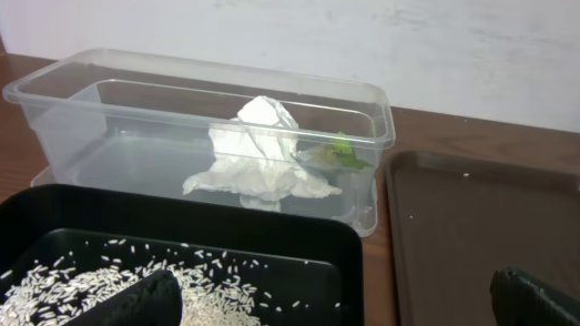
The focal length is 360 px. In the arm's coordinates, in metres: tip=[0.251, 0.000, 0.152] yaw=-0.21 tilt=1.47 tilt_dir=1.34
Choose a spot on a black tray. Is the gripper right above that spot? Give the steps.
Black tray: at (57, 216)
Going straight down, the gripper lands: below the image
Error right in the image ≈ -0.209 m
Error up in the image ≈ 0.165 m
Image right, in the arm's axes = (cos(yaw), sin(yaw)) = (cos(-0.21), sin(-0.21)) = (0.978, -0.208)
Image up, in the arm's axes = (-sin(yaw), cos(yaw)) = (0.208, 0.978)
Move = error right × image right + error up × image up = -0.209 × (0.978, -0.208) + 0.165 × (0.208, 0.978) = (-0.170, 0.205) m
Target = tip + move = (0.251, 0.000) + (-0.170, 0.205) = (0.081, 0.205) m
Length of the move = √((-0.170)² + 0.205²) = 0.266 m
Lined up (within 0.02 m)? 0.266 ≥ 0.02, so no
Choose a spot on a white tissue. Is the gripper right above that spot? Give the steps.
White tissue: at (256, 171)
Going straight down, the gripper lands: below the image
Error right in the image ≈ -0.051 m
Error up in the image ≈ 0.200 m
Image right, in the arm's axes = (cos(yaw), sin(yaw)) = (cos(-0.21), sin(-0.21)) = (0.978, -0.208)
Image up, in the arm's axes = (-sin(yaw), cos(yaw)) = (0.208, 0.978)
Move = error right × image right + error up × image up = -0.051 × (0.978, -0.208) + 0.200 × (0.208, 0.978) = (-0.008, 0.206) m
Target = tip + move = (0.251, 0.000) + (-0.008, 0.206) = (0.243, 0.206) m
Length of the move = √((-0.008)² + 0.206²) = 0.206 m
Lined up (within 0.02 m)? 0.206 ≥ 0.02, so no
